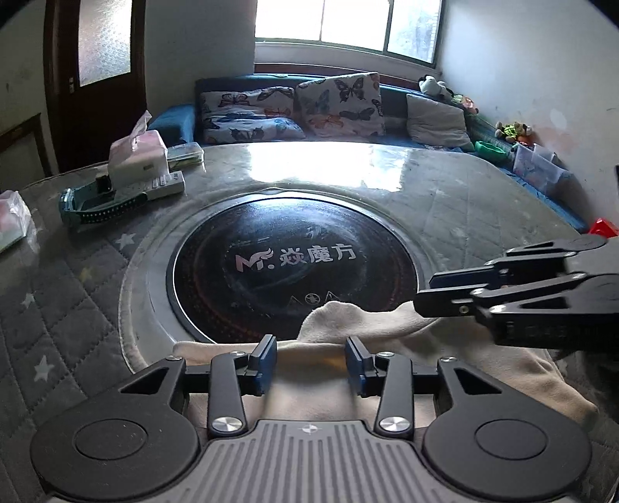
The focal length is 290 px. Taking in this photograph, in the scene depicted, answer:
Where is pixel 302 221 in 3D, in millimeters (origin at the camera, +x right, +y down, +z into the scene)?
(-9, -56, 317)

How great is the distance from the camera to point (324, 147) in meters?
0.517

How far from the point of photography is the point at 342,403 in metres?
0.144

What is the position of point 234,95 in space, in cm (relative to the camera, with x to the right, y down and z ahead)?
(-48.4, -112.4, 154.3)

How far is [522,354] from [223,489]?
8.61 inches

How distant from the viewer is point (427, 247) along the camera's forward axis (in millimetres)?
300

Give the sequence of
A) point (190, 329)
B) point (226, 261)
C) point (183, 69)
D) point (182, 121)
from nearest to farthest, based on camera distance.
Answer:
point (190, 329)
point (226, 261)
point (182, 121)
point (183, 69)

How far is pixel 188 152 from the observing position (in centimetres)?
41.6

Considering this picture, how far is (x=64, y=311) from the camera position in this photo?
0.185m

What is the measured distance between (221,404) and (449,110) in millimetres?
2590

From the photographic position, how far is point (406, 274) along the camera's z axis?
26.6cm

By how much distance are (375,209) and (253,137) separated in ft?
4.546

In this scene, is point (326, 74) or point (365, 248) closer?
point (365, 248)

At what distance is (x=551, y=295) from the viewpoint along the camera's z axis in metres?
0.102

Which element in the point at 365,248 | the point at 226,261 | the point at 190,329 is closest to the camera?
the point at 190,329

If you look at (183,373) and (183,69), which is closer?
(183,373)

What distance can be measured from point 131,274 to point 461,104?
2862 millimetres

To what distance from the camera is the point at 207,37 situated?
137.1 centimetres

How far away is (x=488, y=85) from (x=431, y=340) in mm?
2964

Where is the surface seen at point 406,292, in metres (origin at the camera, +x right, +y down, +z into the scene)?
(0.085, 0.018, 0.247)

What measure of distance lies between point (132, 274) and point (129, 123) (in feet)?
7.259

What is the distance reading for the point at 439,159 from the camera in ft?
1.839
